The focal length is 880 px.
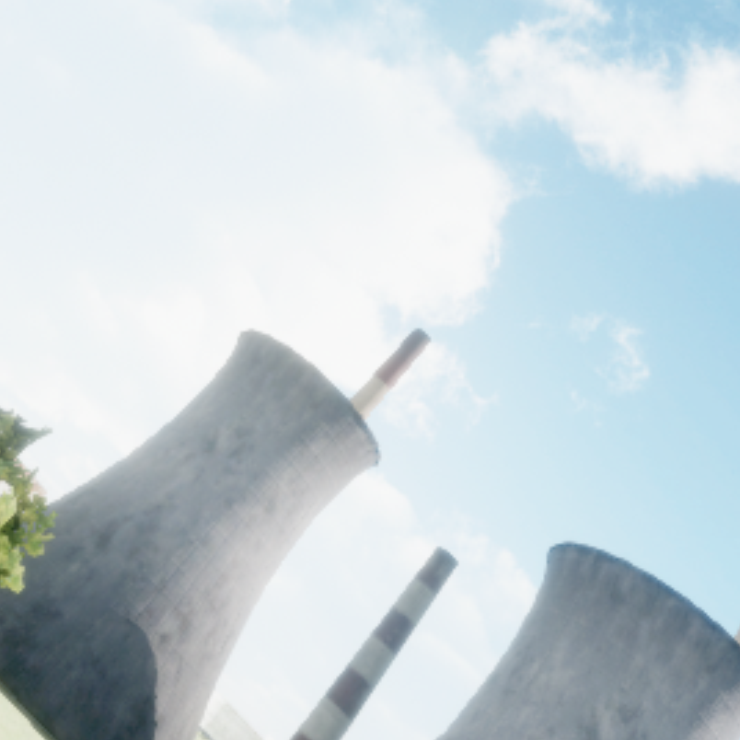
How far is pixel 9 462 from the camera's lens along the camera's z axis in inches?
866

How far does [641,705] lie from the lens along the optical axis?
86.3 m

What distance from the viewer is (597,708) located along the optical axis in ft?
283

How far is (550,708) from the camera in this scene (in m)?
87.2

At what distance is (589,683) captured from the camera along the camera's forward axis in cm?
8756
